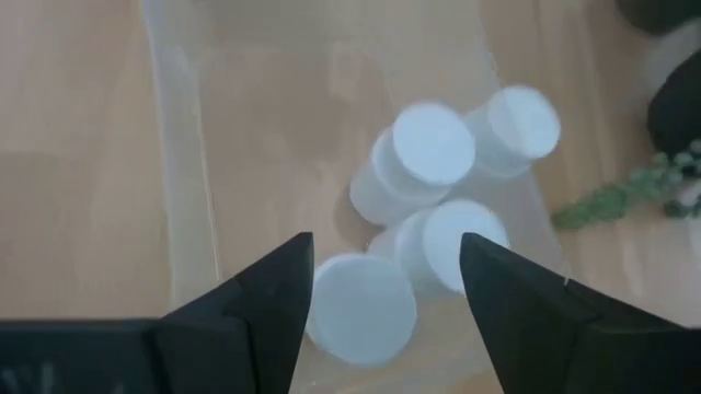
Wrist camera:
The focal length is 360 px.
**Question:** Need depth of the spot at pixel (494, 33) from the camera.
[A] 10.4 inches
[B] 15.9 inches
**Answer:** [A]

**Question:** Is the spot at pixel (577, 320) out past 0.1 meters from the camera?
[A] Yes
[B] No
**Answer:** [B]

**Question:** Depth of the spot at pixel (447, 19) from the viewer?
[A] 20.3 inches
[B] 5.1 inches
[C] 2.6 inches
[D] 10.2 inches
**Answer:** [D]

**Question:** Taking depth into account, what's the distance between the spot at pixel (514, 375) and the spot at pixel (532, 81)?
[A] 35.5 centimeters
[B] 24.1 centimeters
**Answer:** [B]

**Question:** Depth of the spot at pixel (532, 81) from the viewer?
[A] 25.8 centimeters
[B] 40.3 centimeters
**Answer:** [A]

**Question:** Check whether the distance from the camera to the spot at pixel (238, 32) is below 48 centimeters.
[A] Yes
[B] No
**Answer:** [A]

